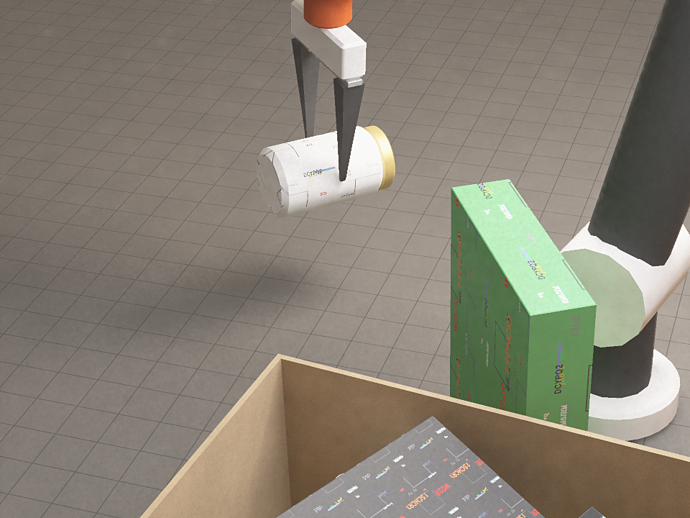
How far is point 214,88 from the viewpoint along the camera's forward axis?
7.133ft

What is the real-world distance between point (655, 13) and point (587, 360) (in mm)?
1329

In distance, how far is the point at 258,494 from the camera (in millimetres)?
1225

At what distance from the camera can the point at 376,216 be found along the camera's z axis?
1.838 meters

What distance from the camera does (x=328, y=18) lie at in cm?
144.8

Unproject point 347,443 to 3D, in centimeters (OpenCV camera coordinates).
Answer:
(0.2, 15.6, 122.8)

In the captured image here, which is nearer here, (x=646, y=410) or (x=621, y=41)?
(x=646, y=410)

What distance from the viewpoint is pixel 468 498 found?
1.080 meters

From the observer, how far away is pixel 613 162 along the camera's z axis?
1.337m

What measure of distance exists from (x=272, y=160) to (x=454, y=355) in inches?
11.93

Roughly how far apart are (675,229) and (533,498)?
0.324 meters

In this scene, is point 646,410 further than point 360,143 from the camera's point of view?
No

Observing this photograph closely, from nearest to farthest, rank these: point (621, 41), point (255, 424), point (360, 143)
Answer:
point (255, 424)
point (360, 143)
point (621, 41)

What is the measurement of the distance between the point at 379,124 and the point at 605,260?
0.759 m

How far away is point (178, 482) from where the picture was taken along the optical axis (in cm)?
108.5

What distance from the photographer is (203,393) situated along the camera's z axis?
153.8 cm

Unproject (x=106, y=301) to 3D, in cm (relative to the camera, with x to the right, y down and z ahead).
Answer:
(-27.8, 4.9, 169.4)
